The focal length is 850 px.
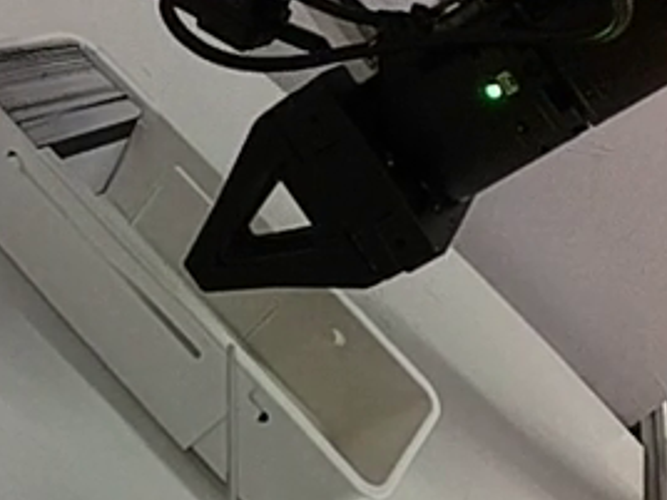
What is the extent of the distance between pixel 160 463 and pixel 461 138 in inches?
7.51

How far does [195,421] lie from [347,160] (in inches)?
6.04

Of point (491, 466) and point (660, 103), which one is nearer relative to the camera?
point (491, 466)

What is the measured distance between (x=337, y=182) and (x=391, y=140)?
0.079 ft

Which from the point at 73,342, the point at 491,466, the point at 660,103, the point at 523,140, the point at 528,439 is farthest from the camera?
the point at 660,103

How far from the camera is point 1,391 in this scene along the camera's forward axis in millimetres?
320

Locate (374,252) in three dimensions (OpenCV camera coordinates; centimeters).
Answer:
(1.3, 0.1, 26.9)

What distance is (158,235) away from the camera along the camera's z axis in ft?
1.44

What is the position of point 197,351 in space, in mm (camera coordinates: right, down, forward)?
(-55, 41, 340)

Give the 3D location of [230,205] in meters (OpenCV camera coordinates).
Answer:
(-0.036, -0.016, 0.293)

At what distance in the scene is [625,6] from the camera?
0.21 meters

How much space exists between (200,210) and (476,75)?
8.37 inches

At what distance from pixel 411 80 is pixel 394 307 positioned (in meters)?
0.33

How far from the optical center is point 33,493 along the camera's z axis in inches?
11.72

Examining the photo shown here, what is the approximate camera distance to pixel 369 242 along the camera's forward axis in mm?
267

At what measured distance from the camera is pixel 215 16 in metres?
0.28

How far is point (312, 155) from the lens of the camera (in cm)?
26.2

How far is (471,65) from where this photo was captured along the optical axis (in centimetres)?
25.3

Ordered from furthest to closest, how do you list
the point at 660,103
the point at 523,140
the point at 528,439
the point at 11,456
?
the point at 660,103 > the point at 528,439 > the point at 11,456 > the point at 523,140

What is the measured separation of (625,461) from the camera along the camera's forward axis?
2.193 ft

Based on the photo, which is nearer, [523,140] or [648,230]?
[523,140]

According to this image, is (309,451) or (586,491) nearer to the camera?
(309,451)

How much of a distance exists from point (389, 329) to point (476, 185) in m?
0.29
